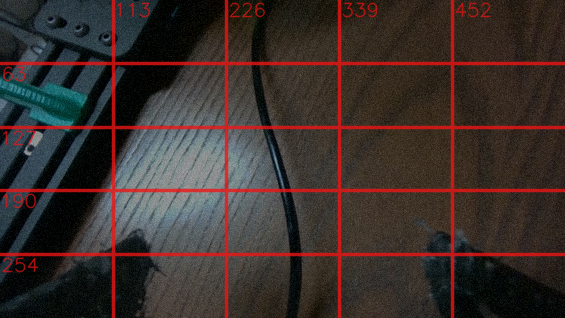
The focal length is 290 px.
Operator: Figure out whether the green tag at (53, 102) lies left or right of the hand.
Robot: left
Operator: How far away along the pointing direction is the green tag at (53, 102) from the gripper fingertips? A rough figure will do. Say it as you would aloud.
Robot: seven centimetres
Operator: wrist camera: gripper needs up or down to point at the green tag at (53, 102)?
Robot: up
